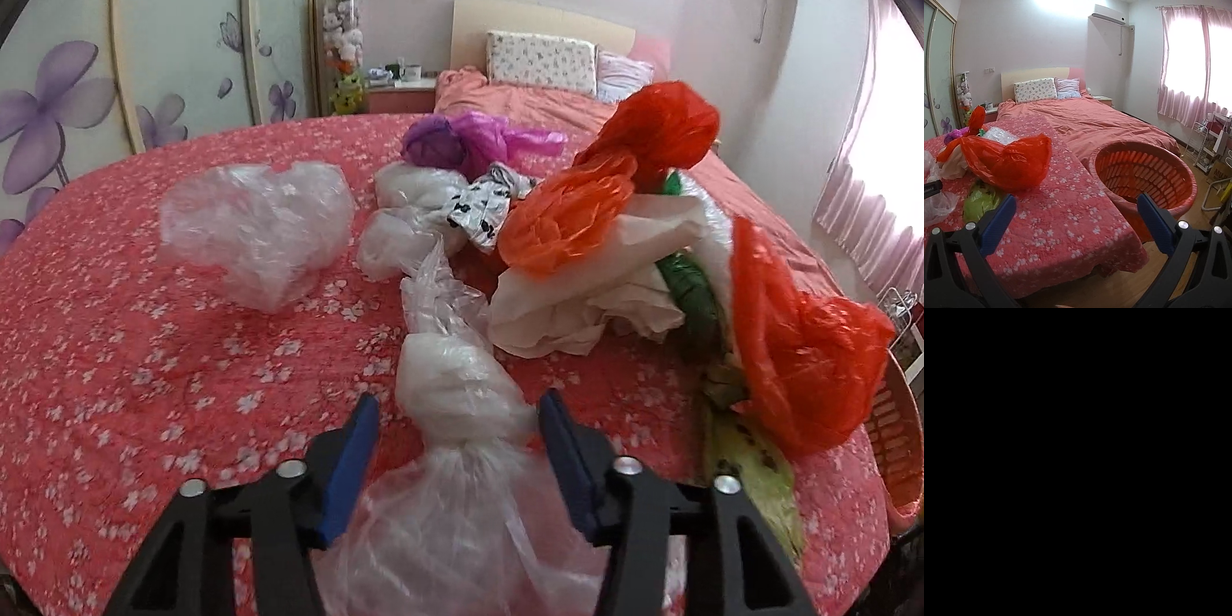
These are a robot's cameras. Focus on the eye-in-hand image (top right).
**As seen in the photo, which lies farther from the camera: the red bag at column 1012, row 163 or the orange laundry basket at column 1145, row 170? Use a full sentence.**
Of the red bag at column 1012, row 163 and the orange laundry basket at column 1145, row 170, the one sitting further away is the orange laundry basket.

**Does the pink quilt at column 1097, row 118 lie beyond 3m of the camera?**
Nope.

